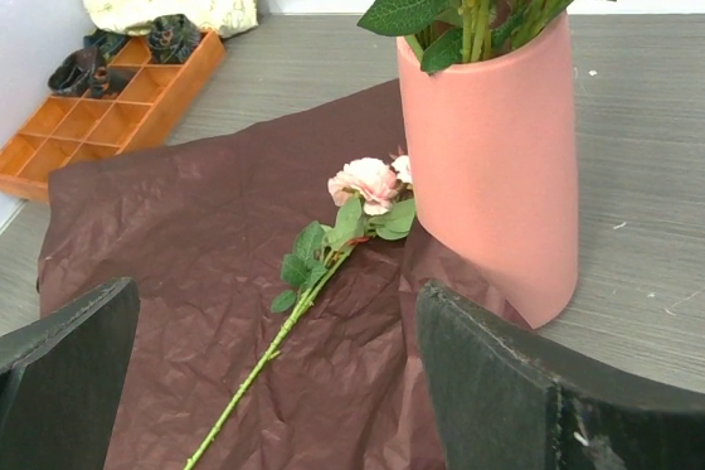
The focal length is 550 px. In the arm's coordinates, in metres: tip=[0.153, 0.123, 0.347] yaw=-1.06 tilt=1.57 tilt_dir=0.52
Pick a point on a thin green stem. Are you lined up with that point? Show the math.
Thin green stem: pixel (310, 294)
Spot straight below the gripper: below the image
Error right in the image ≈ -0.085 m
Error up in the image ≈ 0.208 m
Image right, in the arm's axes = (cos(yaw), sin(yaw)) = (cos(-1.06), sin(-1.06)) = (0.489, -0.872)
Image up, in the arm's axes = (-sin(yaw), cos(yaw)) = (0.872, 0.489)
Move = error right × image right + error up × image up = -0.085 × (0.489, -0.872) + 0.208 × (0.872, 0.489) = (0.140, 0.176) m
Target = tip + move = (0.153, 0.123) + (0.140, 0.176) = (0.293, 0.299) m
Distance to move = √(0.140² + 0.176²) = 0.225 m
Lined up (within 0.02 m)? 0.225 ≥ 0.02, so no
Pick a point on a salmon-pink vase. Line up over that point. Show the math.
Salmon-pink vase: pixel (487, 111)
Spot straight below the gripper: below the image
Error right in the image ≈ 0.085 m
Error up in the image ≈ 0.147 m
Image right, in the arm's axes = (cos(yaw), sin(yaw)) = (cos(-1.06), sin(-1.06)) = (0.489, -0.872)
Image up, in the arm's axes = (-sin(yaw), cos(yaw)) = (0.872, 0.489)
Move = error right × image right + error up × image up = 0.085 × (0.489, -0.872) + 0.147 × (0.872, 0.489) = (0.170, -0.002) m
Target = tip + move = (0.153, 0.123) + (0.170, -0.002) = (0.323, 0.121) m
Distance to move = √(0.170² + (-0.002)²) = 0.170 m
Lined up before moving (within 0.02 m)? 0.170 ≥ 0.02, so no
